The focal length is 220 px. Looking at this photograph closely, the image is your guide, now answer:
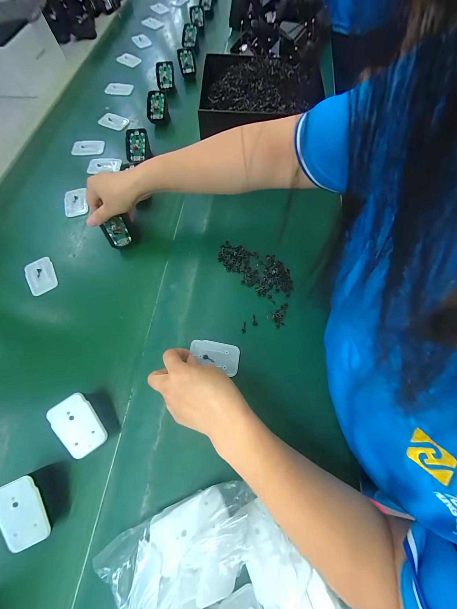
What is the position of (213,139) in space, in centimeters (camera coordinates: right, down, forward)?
(-1.9, -21.7, 28.5)

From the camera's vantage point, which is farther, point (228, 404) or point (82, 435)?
point (82, 435)

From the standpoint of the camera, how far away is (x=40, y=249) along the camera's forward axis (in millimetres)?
520

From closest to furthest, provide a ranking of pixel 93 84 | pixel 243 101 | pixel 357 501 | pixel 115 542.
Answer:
pixel 357 501
pixel 115 542
pixel 243 101
pixel 93 84

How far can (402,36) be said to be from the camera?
64.2cm

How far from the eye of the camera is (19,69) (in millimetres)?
507

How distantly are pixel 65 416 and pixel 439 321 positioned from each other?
1.228ft

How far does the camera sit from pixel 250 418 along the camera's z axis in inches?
7.95

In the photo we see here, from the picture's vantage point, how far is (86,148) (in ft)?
1.553

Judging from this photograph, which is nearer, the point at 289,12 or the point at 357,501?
the point at 357,501

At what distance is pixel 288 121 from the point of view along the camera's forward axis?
10.45 inches

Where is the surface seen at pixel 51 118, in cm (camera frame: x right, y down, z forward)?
(-40.2, -42.2, 49.3)

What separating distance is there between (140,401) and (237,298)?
0.200 m

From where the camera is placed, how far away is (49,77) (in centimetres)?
55.5

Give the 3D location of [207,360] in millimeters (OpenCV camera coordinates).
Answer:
(-29, 78, 302)

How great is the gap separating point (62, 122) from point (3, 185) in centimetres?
20.5

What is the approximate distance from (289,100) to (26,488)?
673 mm

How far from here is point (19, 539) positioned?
22.8cm

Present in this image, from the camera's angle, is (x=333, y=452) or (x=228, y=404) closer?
(x=228, y=404)

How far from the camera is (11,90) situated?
21.05 inches

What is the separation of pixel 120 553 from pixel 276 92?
684 mm

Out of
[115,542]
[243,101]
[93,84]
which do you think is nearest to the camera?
[115,542]

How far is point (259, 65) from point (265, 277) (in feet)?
1.324
